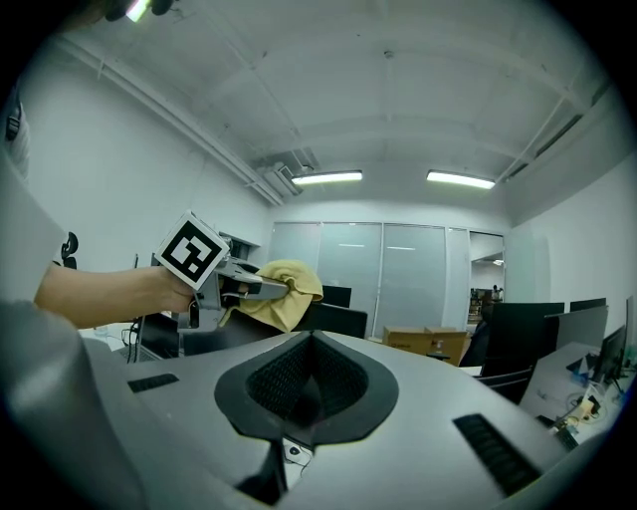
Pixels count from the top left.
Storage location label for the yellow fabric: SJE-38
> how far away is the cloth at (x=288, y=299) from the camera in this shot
0.25 m.
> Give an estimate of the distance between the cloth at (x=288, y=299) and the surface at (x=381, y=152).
3.25 m.
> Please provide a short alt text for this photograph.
A wide-angle view of an office shows a person using a hand-held gripper over a desk.
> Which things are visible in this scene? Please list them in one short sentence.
The scene contains a yellow cloth, a gripper with a black-and-white square marker, monitors, cardboard boxes, desks, glass panels and ceiling lights.
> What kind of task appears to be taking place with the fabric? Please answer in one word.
Handling
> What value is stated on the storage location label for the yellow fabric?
The stated storage location is SJE-38.
